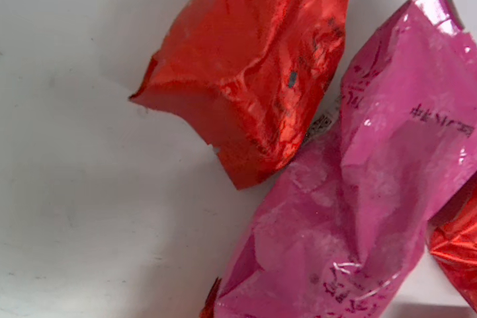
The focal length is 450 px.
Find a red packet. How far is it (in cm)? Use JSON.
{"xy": [243, 65], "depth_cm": 12.8}
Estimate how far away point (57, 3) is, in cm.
14.1
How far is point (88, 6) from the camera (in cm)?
14.4
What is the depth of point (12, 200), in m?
0.144
